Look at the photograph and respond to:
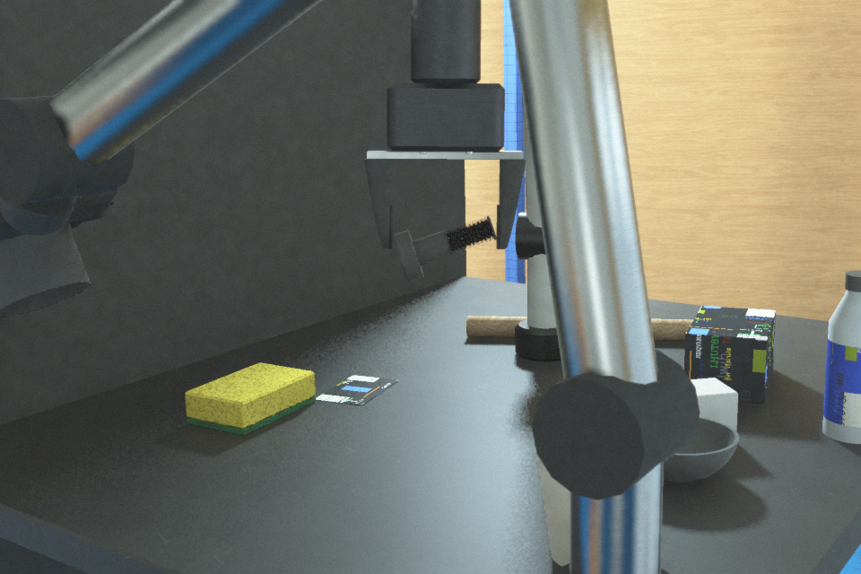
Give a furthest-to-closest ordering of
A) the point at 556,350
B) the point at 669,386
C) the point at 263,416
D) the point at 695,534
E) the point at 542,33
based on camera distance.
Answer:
the point at 556,350
the point at 263,416
the point at 695,534
the point at 669,386
the point at 542,33

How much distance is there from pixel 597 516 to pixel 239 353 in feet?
2.408

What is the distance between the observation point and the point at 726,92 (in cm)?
346.2

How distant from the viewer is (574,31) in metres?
0.548

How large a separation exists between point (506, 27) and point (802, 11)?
4.606 feet

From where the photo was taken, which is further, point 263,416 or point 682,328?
point 682,328

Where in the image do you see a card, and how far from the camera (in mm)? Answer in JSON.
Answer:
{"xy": [357, 390], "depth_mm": 1102}

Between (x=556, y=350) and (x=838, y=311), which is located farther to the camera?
(x=556, y=350)

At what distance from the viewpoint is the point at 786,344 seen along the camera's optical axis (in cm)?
123.3

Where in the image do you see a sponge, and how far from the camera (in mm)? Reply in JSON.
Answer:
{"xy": [250, 398], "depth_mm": 987}

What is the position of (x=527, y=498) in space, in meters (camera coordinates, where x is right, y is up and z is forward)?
(0.075, -0.162, 0.832)

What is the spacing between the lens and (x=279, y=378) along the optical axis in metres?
1.043

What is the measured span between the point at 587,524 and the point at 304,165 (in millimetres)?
827

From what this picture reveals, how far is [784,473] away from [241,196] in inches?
26.81

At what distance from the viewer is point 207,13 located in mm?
619

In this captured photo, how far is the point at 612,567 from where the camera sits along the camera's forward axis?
590 millimetres

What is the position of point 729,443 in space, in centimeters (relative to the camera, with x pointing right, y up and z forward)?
(24.0, -12.6, 86.9)

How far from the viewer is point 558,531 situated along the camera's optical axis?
71.4cm

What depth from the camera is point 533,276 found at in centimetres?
118.6
